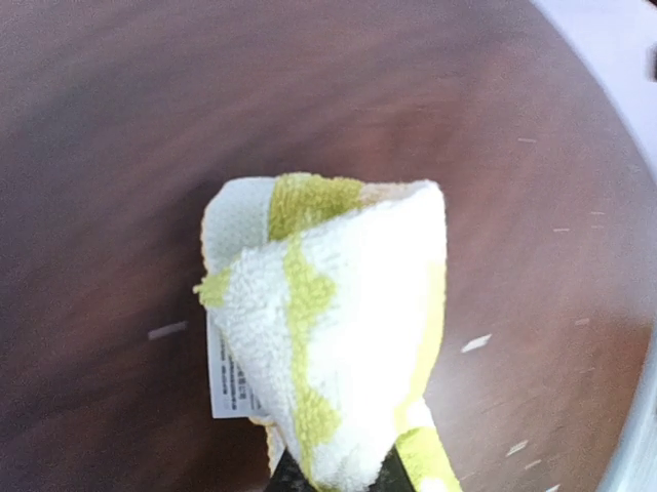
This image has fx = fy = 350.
Need depth of the surface at (518, 308) from the camera. In inches, please. Leave out the unit.
Answer: 6.2
Report the depth value at the surface at (430, 101). In inches, please. Leave out the unit.
Answer: 6.6
I want to know how far the surface at (180, 186) is from the camera. In inches, please. Leave out the unit.
Answer: 4.6
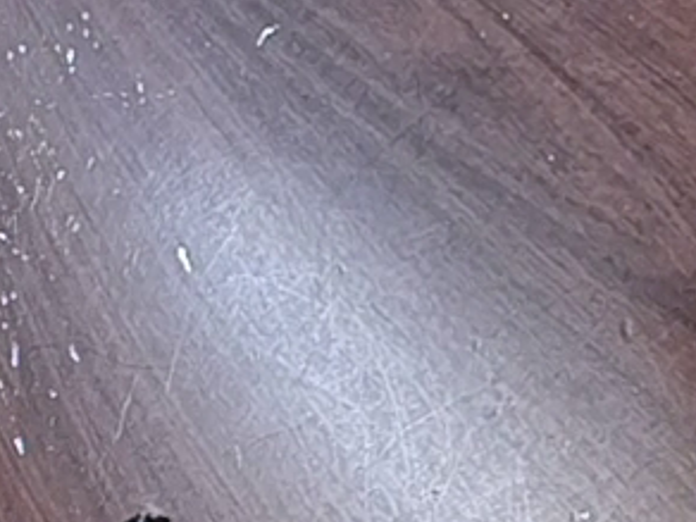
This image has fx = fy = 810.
Need depth of the surface at (291, 258) from the camera. In inches, please. Leave out the unit.
Answer: 8.3
Report the depth value at the surface at (318, 380). In inches, please. Leave out the unit.
Answer: 8.0
I want to know how far the surface at (315, 196) is from the camera. In inches, please. Leave out the unit.
Answer: 8.2
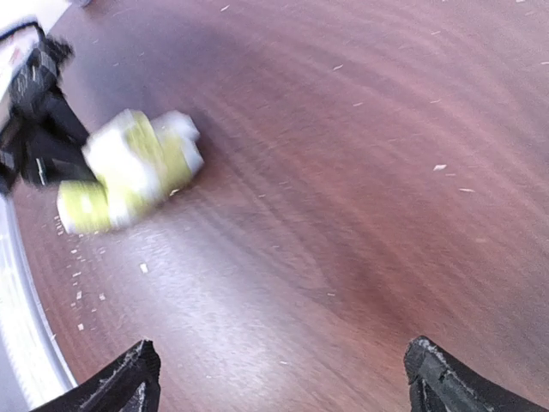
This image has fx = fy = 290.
Need depth of the surface at (222, 377) from the camera. In inches, please. Leave out the unit.
Answer: 7.1
Report the depth value at the surface at (75, 32). In inches, please. Leave out the unit.
Answer: 15.8
I want to know how far the surface at (178, 92) is from the camera. In inches, please. Leave out the unit.
Answer: 9.9
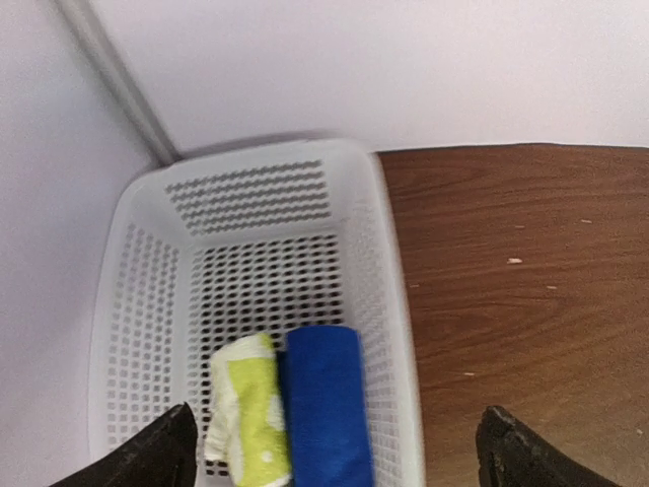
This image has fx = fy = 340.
Need depth of the surface at (392, 326) from the camera. In inches, please. Leave out the unit.
Answer: 9.3
Report the depth value at the surface at (145, 376). In inches, please. Leave out the unit.
Answer: 11.1
I want to know how far the surface at (462, 98) is from the camera. In inches, please. Leave out the unit.
Answer: 14.1
